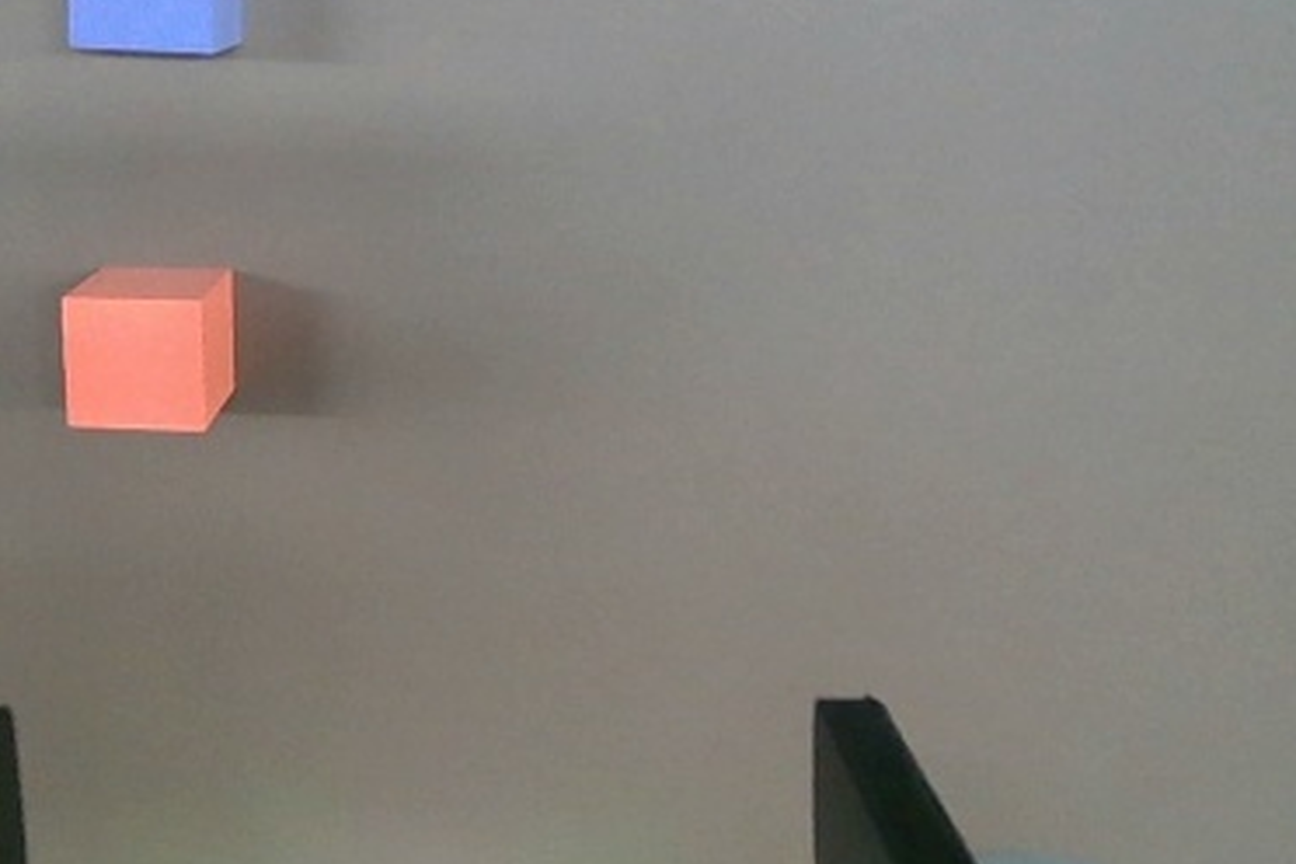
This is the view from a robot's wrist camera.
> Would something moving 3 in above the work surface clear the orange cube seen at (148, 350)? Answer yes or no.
Yes
